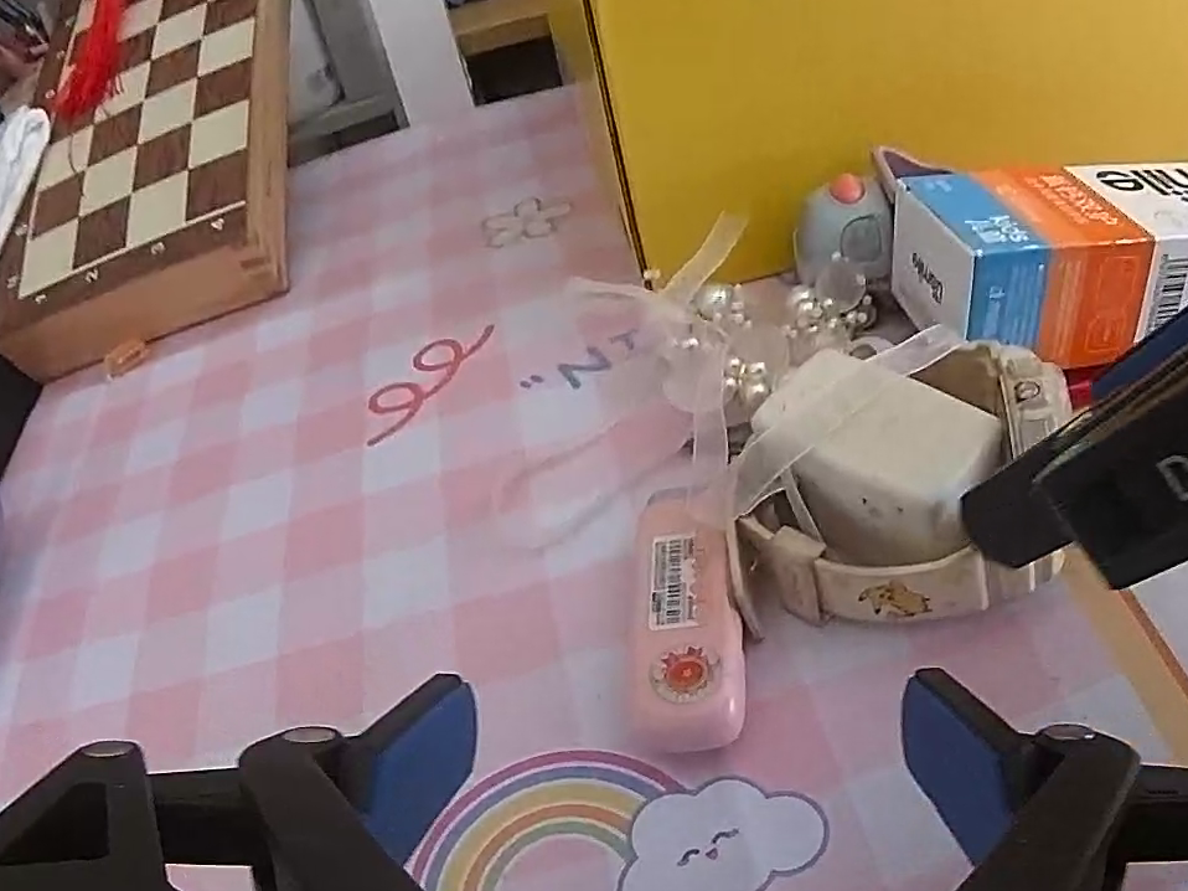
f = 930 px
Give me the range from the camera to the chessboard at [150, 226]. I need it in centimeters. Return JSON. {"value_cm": 33.8}
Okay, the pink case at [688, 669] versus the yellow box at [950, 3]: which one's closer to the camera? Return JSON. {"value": "pink case"}
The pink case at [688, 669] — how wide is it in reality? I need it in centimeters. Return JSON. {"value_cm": 2.3}
